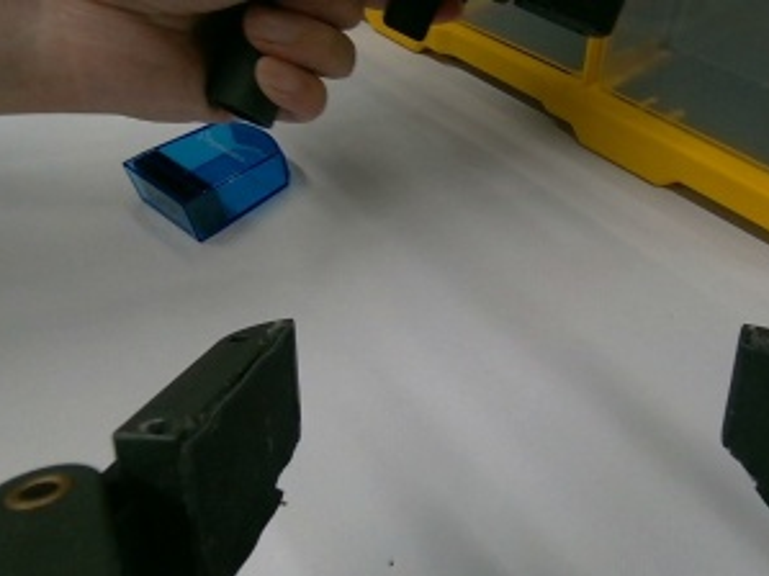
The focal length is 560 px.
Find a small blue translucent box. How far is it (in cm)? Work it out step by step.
Pixel: (214, 173)
Edge pixels: (153, 206), (277, 144)
Apparent span = sqrt((277 - 153)^2 + (206 - 144)^2) = 139 px
Actual span ≈ 6.3 cm
Distance from the camera = focal length * actual span / apparent span = 560 * 6.3 / 139 = 25.4 cm
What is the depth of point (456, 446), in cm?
18.0
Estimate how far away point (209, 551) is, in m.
0.07
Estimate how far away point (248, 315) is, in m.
0.22
